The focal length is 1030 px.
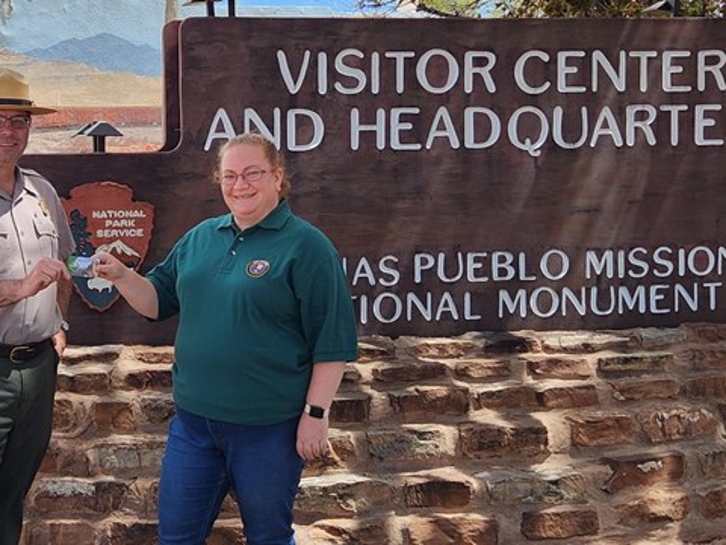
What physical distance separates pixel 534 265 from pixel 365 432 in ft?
3.88

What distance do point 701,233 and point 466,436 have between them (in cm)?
160

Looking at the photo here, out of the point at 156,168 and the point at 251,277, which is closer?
the point at 251,277

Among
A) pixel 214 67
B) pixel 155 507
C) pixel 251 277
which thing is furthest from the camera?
pixel 214 67

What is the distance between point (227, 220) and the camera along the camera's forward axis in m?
2.93

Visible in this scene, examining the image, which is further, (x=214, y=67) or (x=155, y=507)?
(x=214, y=67)

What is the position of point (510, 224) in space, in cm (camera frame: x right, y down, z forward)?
(67, -22, 468)

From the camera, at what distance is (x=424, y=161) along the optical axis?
4636 millimetres

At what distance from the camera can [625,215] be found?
4.75 m

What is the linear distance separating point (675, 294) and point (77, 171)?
2.77 meters

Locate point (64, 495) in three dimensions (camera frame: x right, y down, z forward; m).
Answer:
(-1.13, 0.85, 3.89)

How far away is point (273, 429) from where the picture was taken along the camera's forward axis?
2.77 meters

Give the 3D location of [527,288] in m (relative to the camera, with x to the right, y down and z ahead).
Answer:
(0.75, 0.07, 4.68)

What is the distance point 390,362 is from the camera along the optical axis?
4425 mm

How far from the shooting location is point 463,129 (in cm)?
465

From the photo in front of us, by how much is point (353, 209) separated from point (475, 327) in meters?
0.77

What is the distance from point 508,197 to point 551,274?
1.33 feet

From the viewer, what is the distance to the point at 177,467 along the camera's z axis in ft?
9.33

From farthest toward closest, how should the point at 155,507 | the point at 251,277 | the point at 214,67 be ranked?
1. the point at 214,67
2. the point at 155,507
3. the point at 251,277

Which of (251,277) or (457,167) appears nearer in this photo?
(251,277)

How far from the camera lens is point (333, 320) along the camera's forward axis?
2.77m

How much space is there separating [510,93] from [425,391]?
4.74 ft

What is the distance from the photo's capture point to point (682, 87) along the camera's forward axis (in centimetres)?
477
